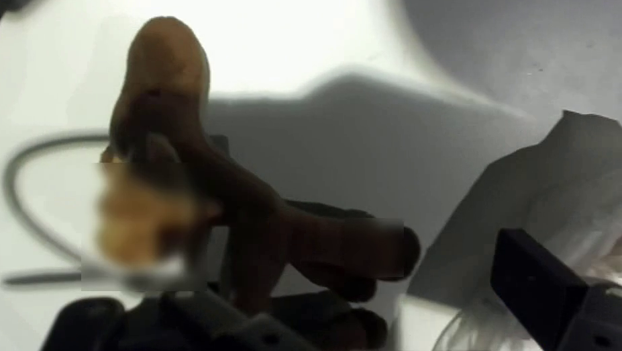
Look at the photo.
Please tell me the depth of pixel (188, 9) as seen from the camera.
About 26.4 centimetres

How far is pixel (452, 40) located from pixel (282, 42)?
About 9.6 centimetres

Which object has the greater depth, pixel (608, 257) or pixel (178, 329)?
Pixel (608, 257)

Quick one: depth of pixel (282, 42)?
About 27.4 centimetres

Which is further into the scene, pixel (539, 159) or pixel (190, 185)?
Pixel (539, 159)

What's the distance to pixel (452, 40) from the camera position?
About 28.5 centimetres

